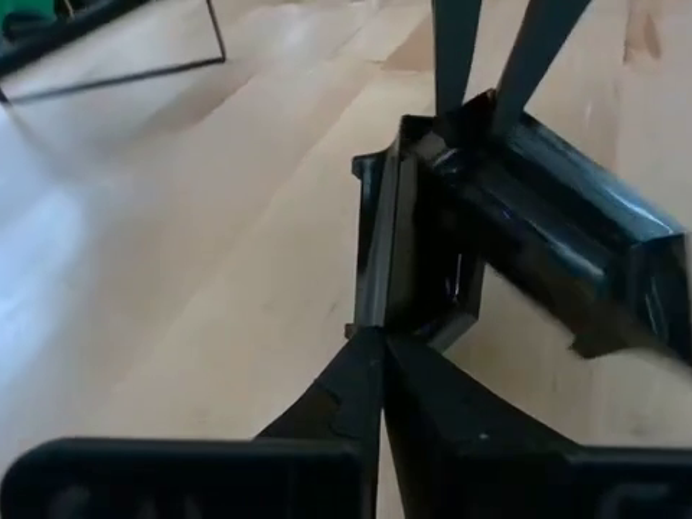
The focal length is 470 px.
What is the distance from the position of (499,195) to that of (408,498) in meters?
0.07

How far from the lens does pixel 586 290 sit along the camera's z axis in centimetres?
9.9

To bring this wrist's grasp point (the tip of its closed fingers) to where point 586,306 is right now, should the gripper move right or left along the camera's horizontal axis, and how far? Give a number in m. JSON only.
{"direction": "right", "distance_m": 0.047}

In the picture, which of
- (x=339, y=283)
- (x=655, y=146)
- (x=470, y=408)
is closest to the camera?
(x=470, y=408)

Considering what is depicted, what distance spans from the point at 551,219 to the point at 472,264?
26mm

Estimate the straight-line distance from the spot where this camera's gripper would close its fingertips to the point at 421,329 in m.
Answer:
0.02

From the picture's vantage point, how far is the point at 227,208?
0.747 ft

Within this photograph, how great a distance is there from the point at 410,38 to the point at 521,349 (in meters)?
0.29

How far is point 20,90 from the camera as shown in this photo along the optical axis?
0.40 meters

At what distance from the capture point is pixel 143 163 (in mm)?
273

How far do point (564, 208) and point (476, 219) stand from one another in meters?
0.02

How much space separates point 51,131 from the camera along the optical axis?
0.33 m

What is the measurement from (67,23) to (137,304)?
0.45m

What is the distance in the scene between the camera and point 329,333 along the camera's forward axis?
6.39 inches

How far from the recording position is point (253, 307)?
17.6cm

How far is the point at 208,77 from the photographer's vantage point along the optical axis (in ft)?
1.17

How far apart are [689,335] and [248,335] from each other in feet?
0.41

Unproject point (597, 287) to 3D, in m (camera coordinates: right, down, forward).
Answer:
(0.051, 0.006, 0.098)

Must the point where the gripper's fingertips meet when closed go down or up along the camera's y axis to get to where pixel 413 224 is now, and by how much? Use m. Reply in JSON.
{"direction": "up", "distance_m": 0.029}

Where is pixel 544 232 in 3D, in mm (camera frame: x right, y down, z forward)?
(43, -6, 104)

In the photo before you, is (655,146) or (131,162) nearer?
(655,146)

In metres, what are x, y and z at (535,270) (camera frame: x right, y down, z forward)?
(0.043, 0.002, 0.107)

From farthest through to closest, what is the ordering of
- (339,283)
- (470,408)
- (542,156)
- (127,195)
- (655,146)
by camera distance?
1. (127,195)
2. (655,146)
3. (339,283)
4. (542,156)
5. (470,408)

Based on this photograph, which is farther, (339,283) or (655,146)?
(655,146)

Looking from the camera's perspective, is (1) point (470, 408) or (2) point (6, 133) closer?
(1) point (470, 408)

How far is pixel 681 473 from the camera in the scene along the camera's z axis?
3.5cm

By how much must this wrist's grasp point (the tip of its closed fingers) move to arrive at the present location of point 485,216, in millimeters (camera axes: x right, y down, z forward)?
(28, -30, 2)
